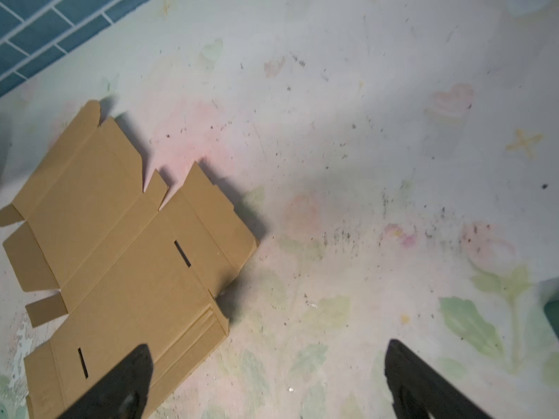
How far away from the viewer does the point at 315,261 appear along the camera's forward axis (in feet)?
0.80

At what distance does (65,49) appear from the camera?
1.530 feet

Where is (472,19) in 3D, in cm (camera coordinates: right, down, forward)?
(18.8, -17.6, 25.3)

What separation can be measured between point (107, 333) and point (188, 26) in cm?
42.6

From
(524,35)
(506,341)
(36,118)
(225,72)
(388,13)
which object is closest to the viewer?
(506,341)

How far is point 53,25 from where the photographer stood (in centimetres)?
42.7

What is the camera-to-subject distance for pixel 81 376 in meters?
0.28

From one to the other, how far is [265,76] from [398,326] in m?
0.30

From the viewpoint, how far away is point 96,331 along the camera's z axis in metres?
0.29

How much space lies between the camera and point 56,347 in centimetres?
30.9

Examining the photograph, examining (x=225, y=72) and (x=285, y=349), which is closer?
(x=285, y=349)

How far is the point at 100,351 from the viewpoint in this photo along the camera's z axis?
0.931 feet

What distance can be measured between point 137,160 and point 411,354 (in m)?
0.36

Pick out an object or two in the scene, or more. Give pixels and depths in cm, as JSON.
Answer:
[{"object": "box", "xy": [113, 254], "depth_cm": 31.7}]

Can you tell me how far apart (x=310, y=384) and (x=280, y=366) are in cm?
3.2

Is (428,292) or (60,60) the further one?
(60,60)

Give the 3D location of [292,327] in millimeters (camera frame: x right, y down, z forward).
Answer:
(13, 112, 237)

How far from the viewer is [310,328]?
0.23m
